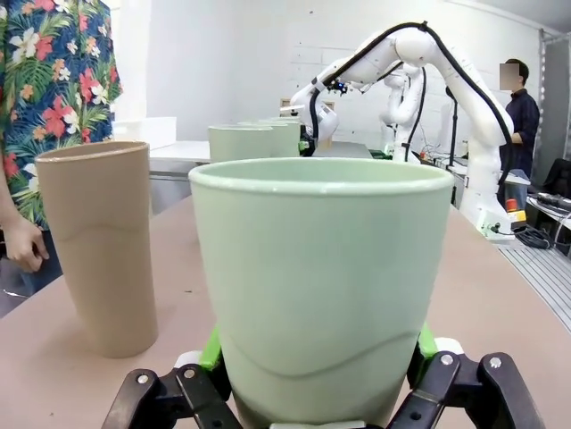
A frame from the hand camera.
Question: Does the spot at pixel 106,365 or the spot at pixel 128,101 sit farther from the camera? Format: JSON
Answer: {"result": "spot at pixel 128,101"}

Question: Find the real distance, not the image one, between the spot at pixel 128,101 and the spot at pixel 442,219. (in cm) A rough figure will do. Format: JSON
Answer: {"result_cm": 225}

Question: what depth is the spot at pixel 401,12 at
(in cm) A rough figure will do. Format: JSON
Answer: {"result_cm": 291}

Question: Say the depth of the spot at pixel 442,219. (in cm) A rough figure will do. Format: JSON
Answer: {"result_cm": 7}

